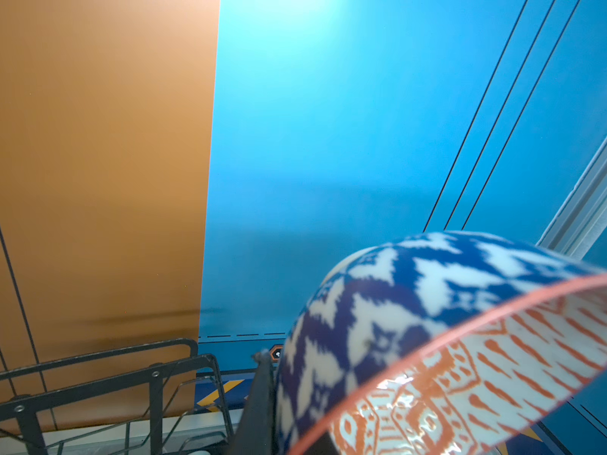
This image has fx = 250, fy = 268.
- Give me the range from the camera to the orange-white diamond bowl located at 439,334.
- 4.9 cm
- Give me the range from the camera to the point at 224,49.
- 23.0 cm
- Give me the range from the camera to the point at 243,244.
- 32.6 cm
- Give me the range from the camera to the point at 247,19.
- 22.5 cm
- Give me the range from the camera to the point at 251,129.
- 26.8 cm
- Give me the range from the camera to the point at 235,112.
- 25.6 cm
